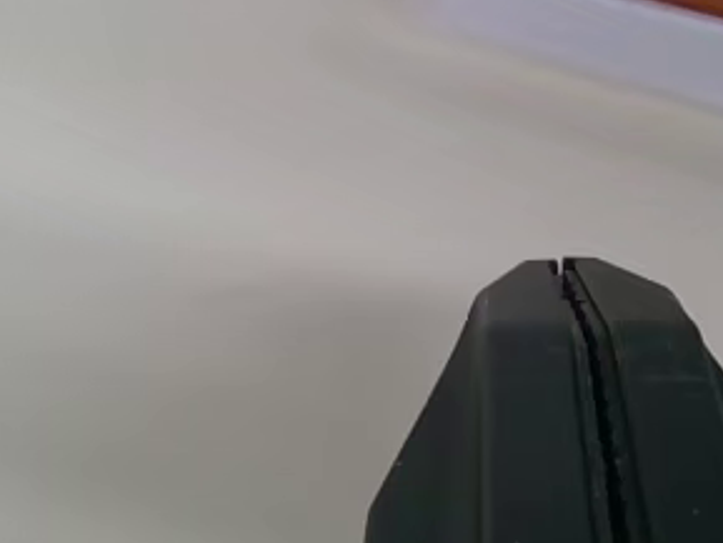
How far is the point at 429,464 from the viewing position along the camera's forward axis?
2.76 inches

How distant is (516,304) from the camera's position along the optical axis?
8.2cm

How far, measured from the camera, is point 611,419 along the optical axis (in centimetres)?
6.8

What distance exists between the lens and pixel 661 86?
0.183 metres

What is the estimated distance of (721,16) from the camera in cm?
16.5

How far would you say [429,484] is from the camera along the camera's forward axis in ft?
0.224

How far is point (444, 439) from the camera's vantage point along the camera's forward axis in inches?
2.80

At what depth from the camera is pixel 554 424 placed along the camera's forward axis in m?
0.068
